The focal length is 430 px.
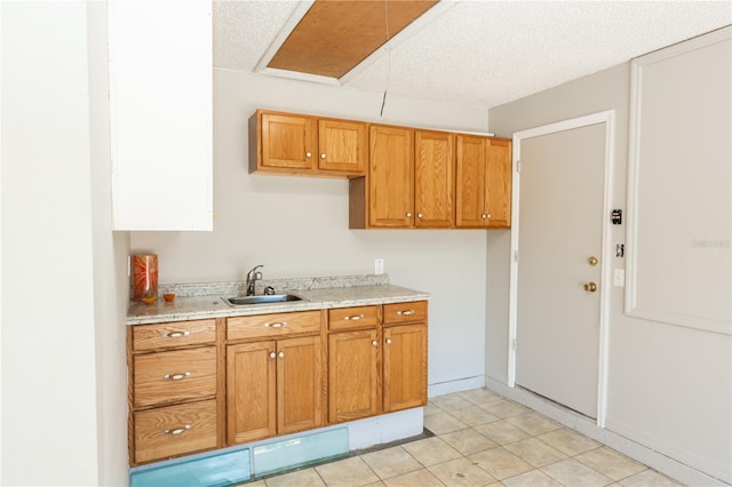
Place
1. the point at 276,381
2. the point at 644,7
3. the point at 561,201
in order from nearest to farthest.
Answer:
the point at 644,7 < the point at 276,381 < the point at 561,201

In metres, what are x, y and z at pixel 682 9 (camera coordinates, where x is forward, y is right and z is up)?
(2.09, 1.54, 1.14)

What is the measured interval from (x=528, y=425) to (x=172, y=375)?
2.48 metres

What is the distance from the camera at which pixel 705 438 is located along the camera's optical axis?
2.37 meters

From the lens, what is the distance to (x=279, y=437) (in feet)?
8.61

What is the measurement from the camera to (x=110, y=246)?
4.34ft

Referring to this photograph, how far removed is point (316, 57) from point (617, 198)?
218 cm

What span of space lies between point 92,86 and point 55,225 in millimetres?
313

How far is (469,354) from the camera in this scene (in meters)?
3.91

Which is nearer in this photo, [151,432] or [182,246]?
[151,432]

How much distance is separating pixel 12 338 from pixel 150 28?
1.20 m

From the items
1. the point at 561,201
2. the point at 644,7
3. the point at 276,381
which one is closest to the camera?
the point at 644,7

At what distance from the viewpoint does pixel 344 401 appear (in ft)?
9.09

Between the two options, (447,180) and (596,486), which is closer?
(596,486)

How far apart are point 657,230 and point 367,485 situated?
228 cm

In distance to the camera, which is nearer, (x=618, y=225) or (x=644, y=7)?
(x=644, y=7)

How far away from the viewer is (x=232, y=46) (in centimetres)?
254

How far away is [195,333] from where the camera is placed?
2.36m

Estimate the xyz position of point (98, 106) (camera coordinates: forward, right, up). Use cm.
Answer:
(105, -65, 33)

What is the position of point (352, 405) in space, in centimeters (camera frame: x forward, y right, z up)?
(279, -9, -105)

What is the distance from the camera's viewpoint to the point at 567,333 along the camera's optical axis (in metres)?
3.19

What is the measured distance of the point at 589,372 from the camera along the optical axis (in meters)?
3.03

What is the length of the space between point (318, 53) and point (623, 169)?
2.11 metres
